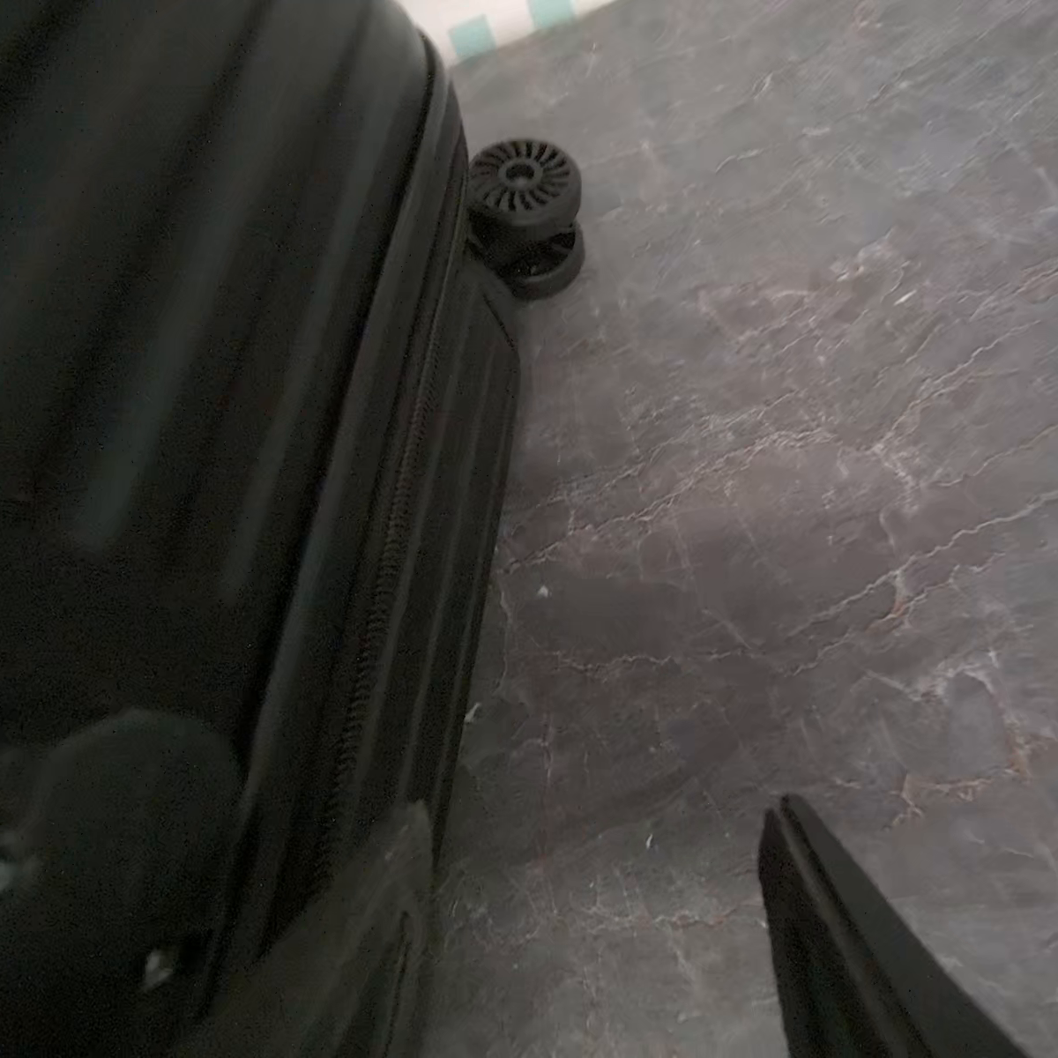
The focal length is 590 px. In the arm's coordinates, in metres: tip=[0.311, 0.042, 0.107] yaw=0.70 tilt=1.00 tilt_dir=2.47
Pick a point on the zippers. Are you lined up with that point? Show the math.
Zippers: at (397, 551)
Spot straight below the gripper: (698, 864)
Error right in the picture ≈ -0.066 m
Error up in the picture ≈ 0.069 m
Picture right, in the arm's axes = (cos(yaw), sin(yaw)) = (cos(0.70), sin(0.70)) = (0.765, 0.644)
Picture up, in the arm's axes = (-sin(yaw), cos(yaw)) = (-0.644, 0.765)
Move = error right × picture right + error up × picture up = -0.066 × (0.765, 0.644) + 0.069 × (-0.644, 0.765) = (-0.095, 0.010) m
Goal = tip + move = (0.311, 0.042) + (-0.095, 0.010) = (0.216, 0.052) m
Distance to move = √((-0.095)² + 0.010²) = 0.096 m
Lined up (within 0.02 m)? 0.096 ≥ 0.02, so no
